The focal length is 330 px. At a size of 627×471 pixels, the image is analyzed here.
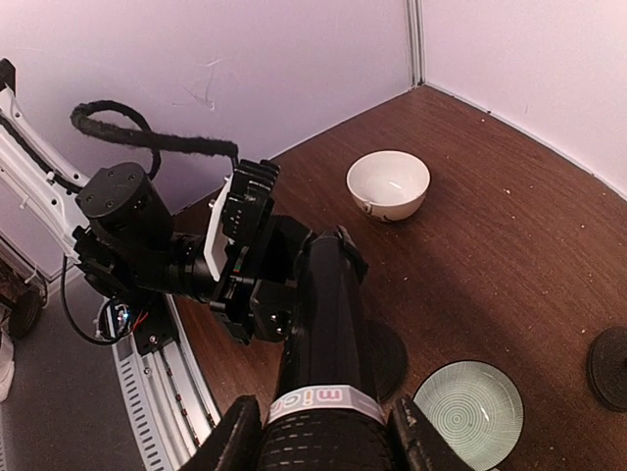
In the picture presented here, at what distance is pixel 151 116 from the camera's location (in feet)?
1.710

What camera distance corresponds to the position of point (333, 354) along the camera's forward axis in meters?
0.108

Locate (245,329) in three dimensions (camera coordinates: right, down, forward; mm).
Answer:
(-54, 70, 234)

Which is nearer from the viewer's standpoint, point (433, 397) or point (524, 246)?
point (433, 397)

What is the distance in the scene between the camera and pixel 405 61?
2.417 feet

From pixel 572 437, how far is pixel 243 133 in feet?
2.387

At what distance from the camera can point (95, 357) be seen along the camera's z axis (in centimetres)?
41.8

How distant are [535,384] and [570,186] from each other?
353mm

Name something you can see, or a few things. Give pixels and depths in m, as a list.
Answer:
- black microphone (323, 325): 0.129 m

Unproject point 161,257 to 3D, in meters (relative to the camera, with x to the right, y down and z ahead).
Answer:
(-0.126, 0.019, 0.245)

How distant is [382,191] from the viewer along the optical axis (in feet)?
1.628

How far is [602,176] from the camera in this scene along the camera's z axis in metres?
0.459

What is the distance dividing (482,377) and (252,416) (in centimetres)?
27.7

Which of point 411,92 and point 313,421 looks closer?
point 313,421

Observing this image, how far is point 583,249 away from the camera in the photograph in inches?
14.95

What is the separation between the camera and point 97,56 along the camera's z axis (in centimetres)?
40.5

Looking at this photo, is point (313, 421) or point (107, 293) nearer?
point (313, 421)

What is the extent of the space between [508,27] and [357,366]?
67.6 centimetres
